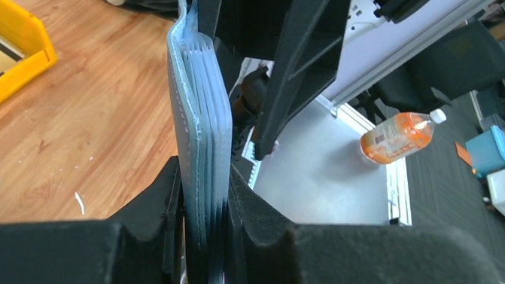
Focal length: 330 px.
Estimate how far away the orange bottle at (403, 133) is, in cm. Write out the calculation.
Physical size ≈ 10.2 cm
Endpoints: (395, 116), (413, 152)
Apparent size = √((413 − 395)² + (152 − 116)²) = 40 px
Distance = focal length × physical size ÷ apparent size = 330 × 10.2 ÷ 40 = 84.1 cm
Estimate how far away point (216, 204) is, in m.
0.10
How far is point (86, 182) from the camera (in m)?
0.48
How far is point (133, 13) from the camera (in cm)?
71.3
